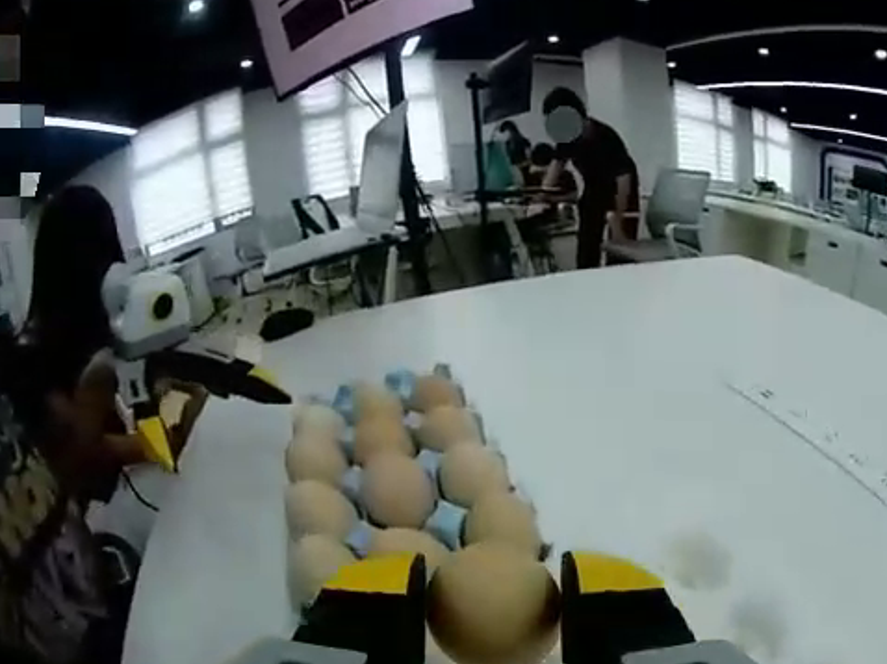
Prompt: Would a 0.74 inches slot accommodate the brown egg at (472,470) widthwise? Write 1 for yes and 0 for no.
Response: 0

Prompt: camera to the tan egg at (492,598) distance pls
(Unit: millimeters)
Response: 90 millimeters

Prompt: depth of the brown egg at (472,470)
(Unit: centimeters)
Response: 22.1 centimeters

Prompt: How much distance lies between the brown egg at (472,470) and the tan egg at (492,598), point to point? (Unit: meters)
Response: 0.132 meters

